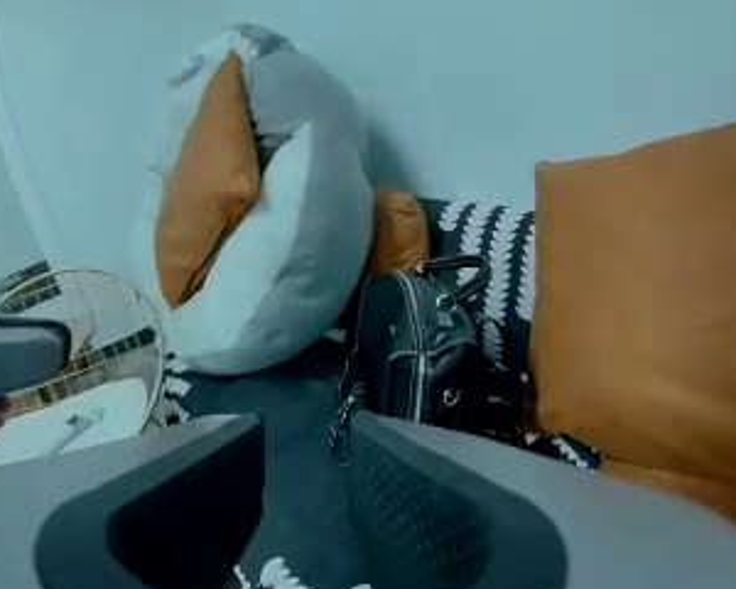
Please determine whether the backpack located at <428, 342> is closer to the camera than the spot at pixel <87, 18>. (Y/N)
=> Y
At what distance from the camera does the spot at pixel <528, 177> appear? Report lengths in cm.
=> 60.1
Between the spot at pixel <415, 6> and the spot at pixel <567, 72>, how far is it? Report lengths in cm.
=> 31.9
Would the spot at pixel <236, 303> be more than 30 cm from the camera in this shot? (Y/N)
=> Y
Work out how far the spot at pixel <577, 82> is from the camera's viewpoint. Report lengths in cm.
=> 45.7
